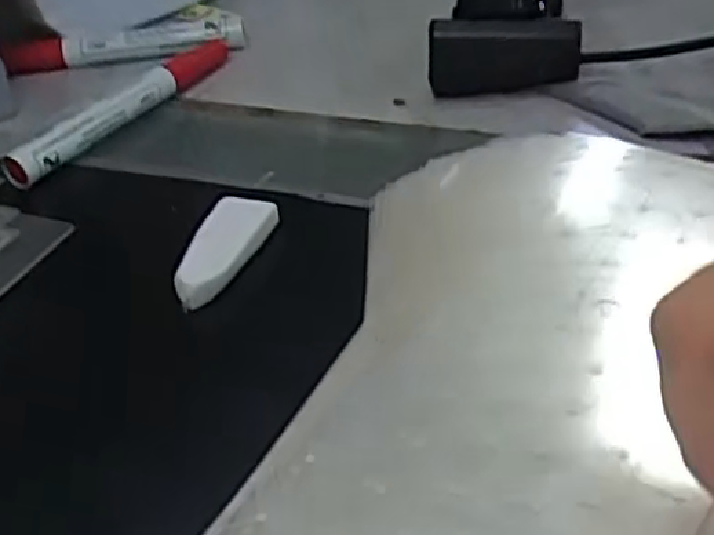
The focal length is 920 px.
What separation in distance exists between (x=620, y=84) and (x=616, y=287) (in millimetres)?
150

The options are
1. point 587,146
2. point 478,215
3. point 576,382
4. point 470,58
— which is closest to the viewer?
point 576,382

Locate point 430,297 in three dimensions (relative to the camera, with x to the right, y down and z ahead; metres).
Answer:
(0.025, 0.010, 0.309)

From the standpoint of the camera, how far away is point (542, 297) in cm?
30.2

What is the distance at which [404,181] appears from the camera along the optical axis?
0.379 m

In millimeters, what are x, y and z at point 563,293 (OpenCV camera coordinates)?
(69, 8, 305)

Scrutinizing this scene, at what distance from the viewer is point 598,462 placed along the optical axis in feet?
0.801

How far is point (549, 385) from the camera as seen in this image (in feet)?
0.885

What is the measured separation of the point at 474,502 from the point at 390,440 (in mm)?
31

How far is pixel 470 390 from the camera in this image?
269 mm

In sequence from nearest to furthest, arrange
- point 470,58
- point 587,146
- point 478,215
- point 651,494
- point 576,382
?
1. point 651,494
2. point 576,382
3. point 478,215
4. point 587,146
5. point 470,58

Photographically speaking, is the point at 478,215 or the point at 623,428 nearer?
the point at 623,428

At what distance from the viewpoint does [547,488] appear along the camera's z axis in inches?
9.44

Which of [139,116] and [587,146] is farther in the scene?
[139,116]

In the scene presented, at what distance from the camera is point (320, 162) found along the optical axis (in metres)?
0.399

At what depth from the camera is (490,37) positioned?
0.421 meters

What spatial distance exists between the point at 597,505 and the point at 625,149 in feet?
0.618

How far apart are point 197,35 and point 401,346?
0.913 feet

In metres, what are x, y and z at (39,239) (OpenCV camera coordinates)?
(-0.129, -0.011, 0.373)

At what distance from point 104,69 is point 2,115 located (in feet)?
0.228

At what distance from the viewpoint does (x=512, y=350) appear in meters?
0.282

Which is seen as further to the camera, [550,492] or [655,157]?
[655,157]

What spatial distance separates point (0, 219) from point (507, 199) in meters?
0.205
